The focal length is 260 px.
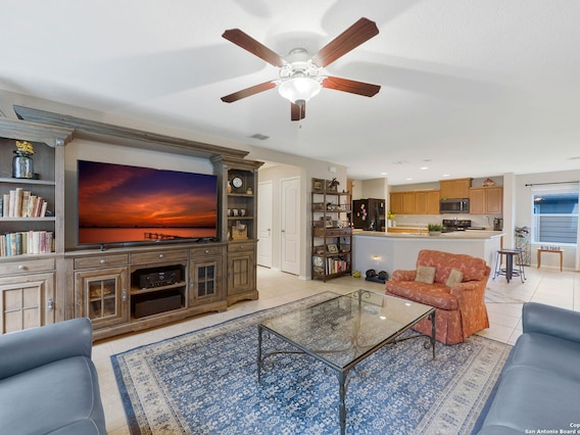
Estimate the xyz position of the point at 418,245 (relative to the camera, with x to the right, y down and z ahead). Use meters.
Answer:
(2.34, 0.51, 4.80)

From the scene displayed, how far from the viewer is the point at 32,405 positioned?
1108mm

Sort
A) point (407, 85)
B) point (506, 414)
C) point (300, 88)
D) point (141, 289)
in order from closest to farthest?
point (506, 414)
point (300, 88)
point (407, 85)
point (141, 289)

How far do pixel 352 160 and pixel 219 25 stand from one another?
4.21 metres

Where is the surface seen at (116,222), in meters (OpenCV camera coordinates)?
(-1.91, 0.05, 2.84)

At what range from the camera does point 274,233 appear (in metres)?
6.18

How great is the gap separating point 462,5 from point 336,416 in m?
2.52

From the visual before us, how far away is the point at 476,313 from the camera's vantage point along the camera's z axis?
2824 mm

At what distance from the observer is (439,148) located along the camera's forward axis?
432cm

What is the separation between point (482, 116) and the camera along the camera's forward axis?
295cm

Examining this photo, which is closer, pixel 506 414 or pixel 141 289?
pixel 506 414

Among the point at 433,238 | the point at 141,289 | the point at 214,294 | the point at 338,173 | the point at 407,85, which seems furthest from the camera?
the point at 338,173

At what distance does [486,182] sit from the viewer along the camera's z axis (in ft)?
23.6

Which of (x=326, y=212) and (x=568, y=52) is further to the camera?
(x=326, y=212)

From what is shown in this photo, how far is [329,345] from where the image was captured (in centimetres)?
184

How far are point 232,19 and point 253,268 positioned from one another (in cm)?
311

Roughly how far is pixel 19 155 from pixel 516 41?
4037 mm

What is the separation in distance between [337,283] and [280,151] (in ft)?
8.85

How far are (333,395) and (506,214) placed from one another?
284 inches

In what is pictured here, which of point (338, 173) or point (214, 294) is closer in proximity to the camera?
point (214, 294)

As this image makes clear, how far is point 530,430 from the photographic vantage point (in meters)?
1.04

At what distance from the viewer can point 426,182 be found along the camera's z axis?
8.42m

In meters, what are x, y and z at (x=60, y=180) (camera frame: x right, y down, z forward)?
(-2.15, -0.35, 2.41)
